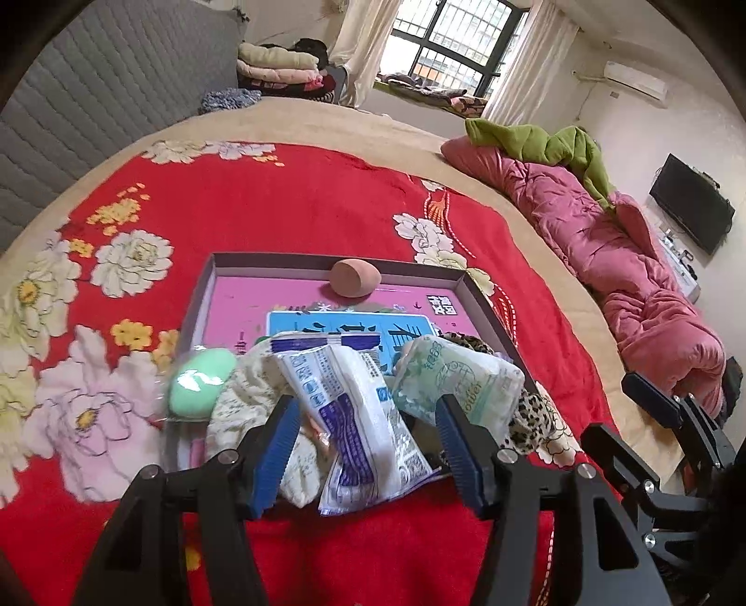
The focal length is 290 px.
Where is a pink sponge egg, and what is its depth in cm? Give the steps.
Position in the image: (355, 278)
Edges: (328, 278), (381, 278)
Span in pixels = 381 − 328 = 53 px
True span ≈ 5.4 cm
Depth = focal length × true span ÷ span in pixels = 290 × 5.4 ÷ 53 = 29.5 cm
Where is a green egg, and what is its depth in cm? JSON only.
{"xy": [201, 382], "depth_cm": 14.3}
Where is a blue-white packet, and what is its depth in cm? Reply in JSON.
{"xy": [354, 409], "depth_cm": 14.2}
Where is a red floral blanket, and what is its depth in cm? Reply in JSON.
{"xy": [288, 205], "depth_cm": 37.4}
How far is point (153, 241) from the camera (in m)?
0.252
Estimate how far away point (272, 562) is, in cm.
12.3
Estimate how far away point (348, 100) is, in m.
1.859
